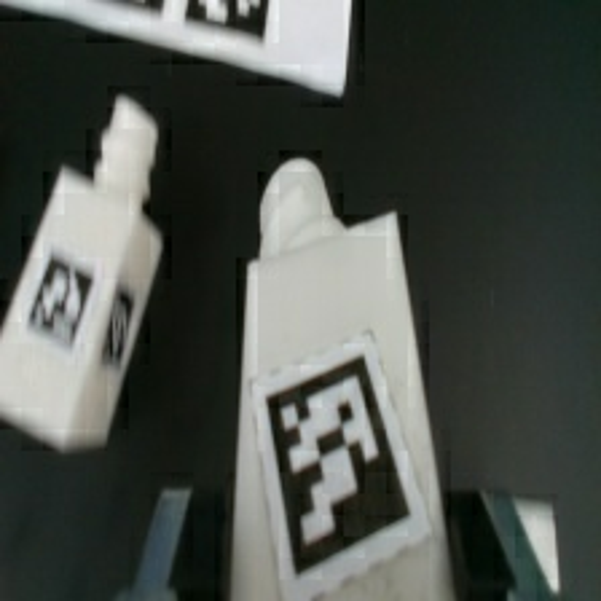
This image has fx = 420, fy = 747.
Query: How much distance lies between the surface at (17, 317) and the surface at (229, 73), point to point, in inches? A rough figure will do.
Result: The Euclidean distance from the surface at (17, 317) to the surface at (229, 73) measures 5 inches.
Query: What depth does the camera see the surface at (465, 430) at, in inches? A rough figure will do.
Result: From where the picture was taken, the surface at (465, 430) is about 8 inches away.
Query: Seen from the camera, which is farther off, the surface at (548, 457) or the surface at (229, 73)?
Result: Between the surface at (548, 457) and the surface at (229, 73), the one lying at greater depth is the surface at (229, 73).
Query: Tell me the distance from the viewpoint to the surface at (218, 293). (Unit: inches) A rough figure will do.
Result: The camera's distance to the surface at (218, 293) comes out to 8 inches.
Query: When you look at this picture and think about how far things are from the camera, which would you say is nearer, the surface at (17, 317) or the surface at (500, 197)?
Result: Of the surface at (17, 317) and the surface at (500, 197), the one in front from the camera's view is the surface at (17, 317).
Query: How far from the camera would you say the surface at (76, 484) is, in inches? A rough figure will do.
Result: The surface at (76, 484) lies at roughly 7 inches from the camera.
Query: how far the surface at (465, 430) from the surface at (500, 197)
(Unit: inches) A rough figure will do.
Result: The distance from the surface at (465, 430) to the surface at (500, 197) is 3 inches.
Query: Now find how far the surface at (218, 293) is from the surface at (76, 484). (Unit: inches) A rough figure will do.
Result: Straight-line distance, the surface at (76, 484) to the surface at (218, 293): 3 inches.
